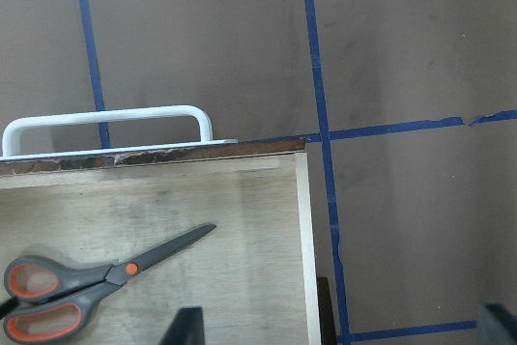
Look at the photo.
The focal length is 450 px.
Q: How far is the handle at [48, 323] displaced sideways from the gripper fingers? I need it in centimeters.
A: 22.7 cm to the left.
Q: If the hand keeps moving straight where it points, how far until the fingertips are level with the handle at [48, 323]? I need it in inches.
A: 8.2 in.
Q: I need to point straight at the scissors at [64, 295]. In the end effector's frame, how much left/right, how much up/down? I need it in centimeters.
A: 21.3 cm to the left, 8.2 cm down.
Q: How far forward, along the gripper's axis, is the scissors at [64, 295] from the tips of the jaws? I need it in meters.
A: 0.207 m.
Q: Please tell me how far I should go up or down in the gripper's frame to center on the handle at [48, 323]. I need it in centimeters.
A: 10.7 cm down.
